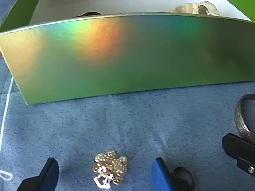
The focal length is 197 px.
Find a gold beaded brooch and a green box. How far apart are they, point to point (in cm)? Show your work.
Gold beaded brooch: pixel (110, 171), depth ≈ 11.4 cm
Green box: pixel (135, 58), depth ≈ 13.3 cm
Difference in the image plane ≈ 7.6 cm
Depth difference = 13.3 - 11.4 = 1.9 cm
Straight-line distance = √(difference in the image plane² + depth difference²) = √(7.6² + 1.9²) = 7.8 cm
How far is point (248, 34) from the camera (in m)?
0.12
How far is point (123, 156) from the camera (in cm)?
12.2
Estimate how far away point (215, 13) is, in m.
0.19
